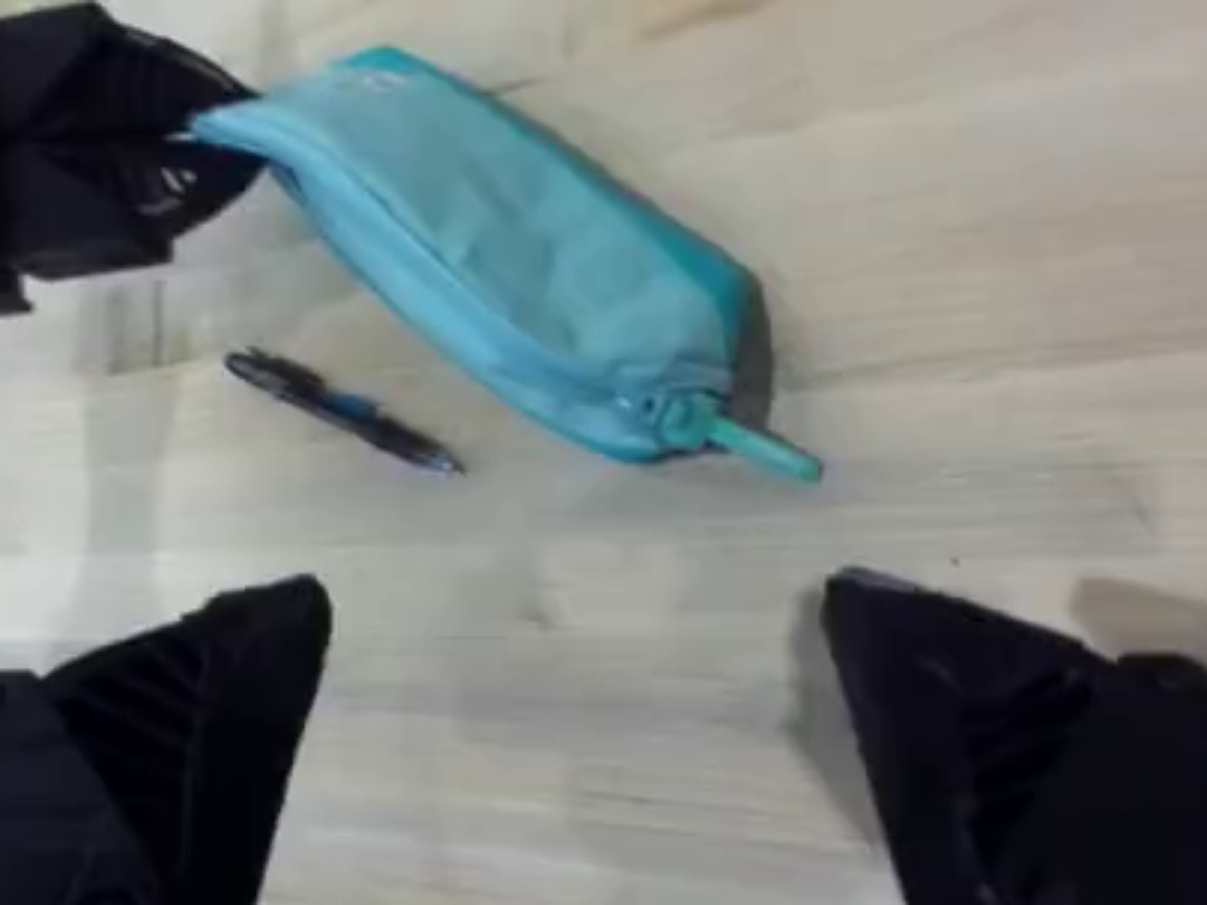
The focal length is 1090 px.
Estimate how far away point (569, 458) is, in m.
0.404
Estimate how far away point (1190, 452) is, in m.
0.295
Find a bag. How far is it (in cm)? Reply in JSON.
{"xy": [578, 300], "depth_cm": 33.0}
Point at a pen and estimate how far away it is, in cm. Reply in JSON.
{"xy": [267, 371], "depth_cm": 48.5}
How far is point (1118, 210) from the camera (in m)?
0.310
